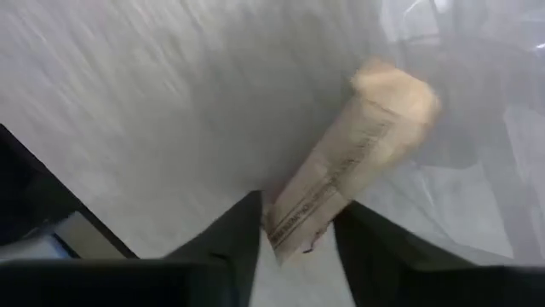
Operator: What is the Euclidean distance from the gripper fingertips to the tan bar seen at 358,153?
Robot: 3.4 cm
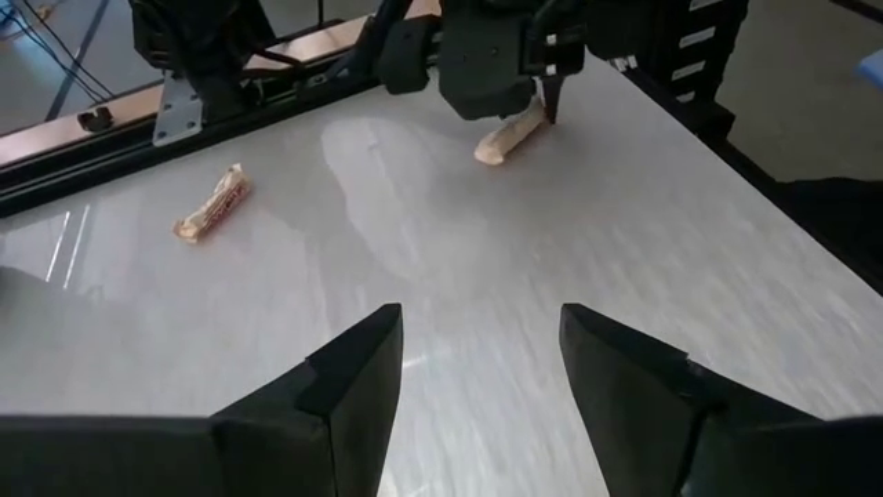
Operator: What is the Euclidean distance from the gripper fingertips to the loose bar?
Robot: 33.9 cm
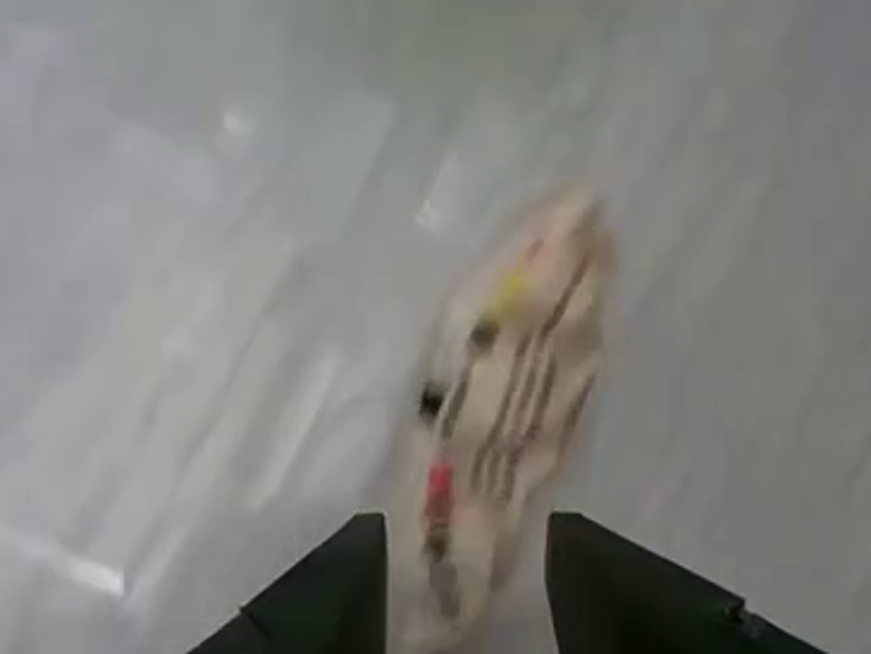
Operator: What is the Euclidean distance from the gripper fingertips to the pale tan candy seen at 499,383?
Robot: 3.8 cm
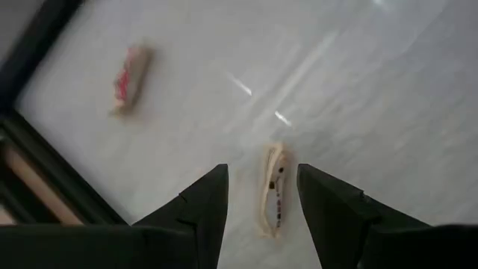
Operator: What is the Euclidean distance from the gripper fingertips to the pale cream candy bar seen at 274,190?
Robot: 9.7 cm
